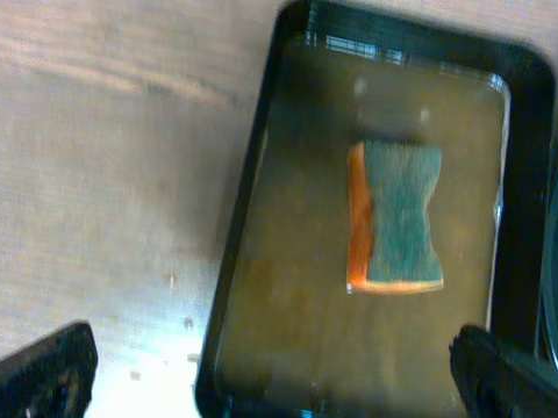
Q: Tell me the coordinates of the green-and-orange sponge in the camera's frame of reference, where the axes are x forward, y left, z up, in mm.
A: (231, -74, -4)
